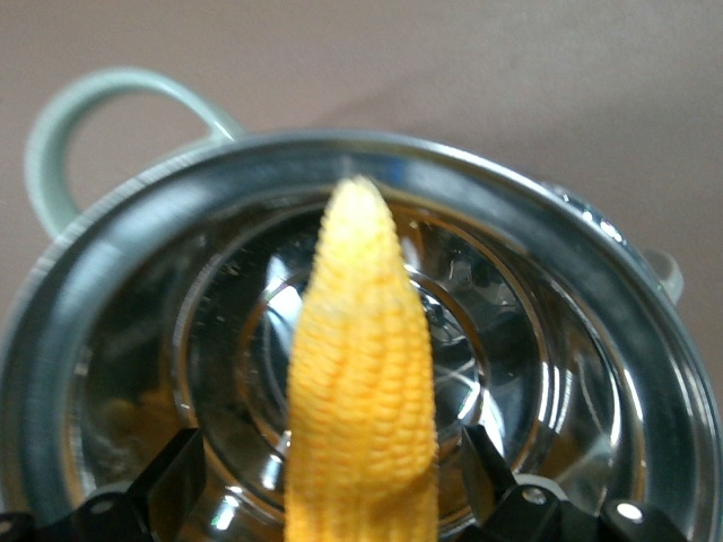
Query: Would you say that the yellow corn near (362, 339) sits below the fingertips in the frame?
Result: no
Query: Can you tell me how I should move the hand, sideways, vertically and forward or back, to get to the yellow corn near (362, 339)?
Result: right by 10 mm, up by 46 mm and back by 38 mm
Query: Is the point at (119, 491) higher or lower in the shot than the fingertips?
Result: lower
